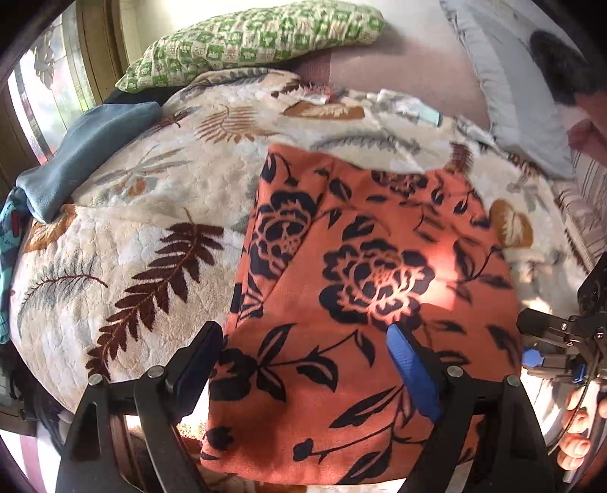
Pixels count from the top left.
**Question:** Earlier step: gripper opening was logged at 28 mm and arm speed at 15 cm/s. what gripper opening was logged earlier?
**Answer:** 28 mm

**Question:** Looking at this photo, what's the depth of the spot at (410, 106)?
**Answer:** Approx. 39.7 centimetres

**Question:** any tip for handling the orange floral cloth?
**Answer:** Pinch an edge, lift slowly

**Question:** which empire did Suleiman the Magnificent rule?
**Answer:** The Ottoman Empire

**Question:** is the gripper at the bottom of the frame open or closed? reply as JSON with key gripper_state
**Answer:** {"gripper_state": "open"}

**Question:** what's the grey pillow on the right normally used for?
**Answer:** It's used to support the head while resting or sleeping.

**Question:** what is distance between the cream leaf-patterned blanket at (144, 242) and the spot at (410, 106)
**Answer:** Approx. 55.6 centimetres

